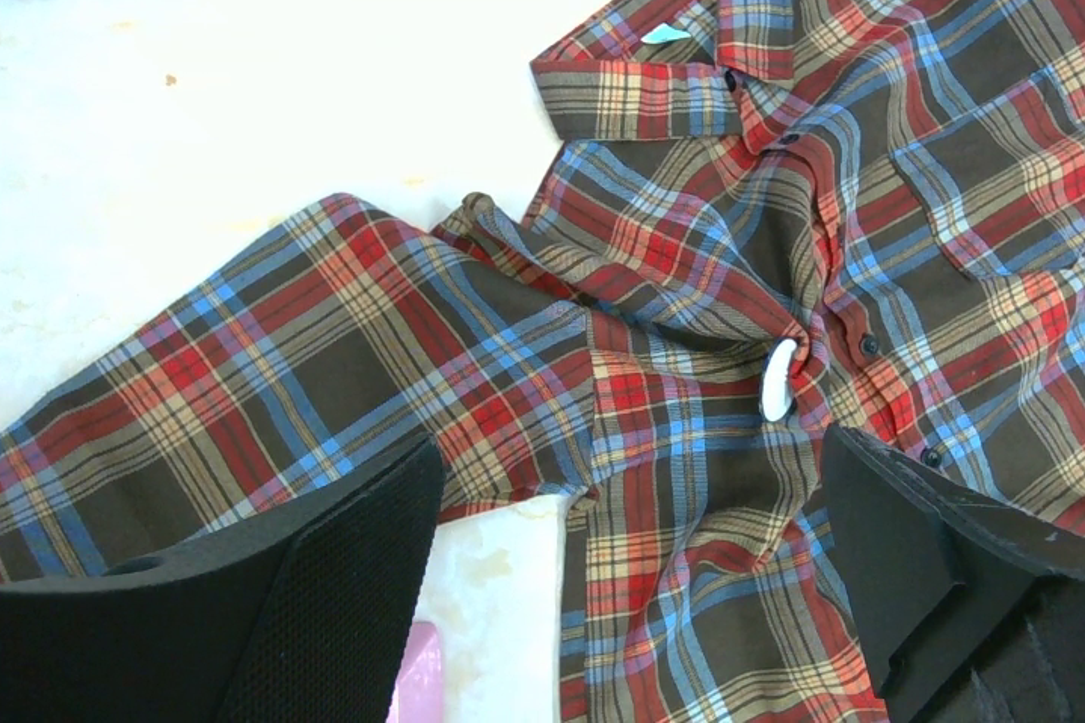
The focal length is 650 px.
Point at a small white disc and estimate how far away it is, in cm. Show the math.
Pixel: (776, 379)
Edge pixels: (774, 422), (782, 338)
Size in the image = sqrt((782 - 774)^2 + (422 - 338)^2) = 84 px
Actual size: about 4.2 cm
Depth = focal length * actual size / size in the image = 650 * 4.2 / 84 = 32.5 cm
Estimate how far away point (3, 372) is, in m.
0.329
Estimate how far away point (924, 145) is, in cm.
41.6
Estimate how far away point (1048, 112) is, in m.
0.415
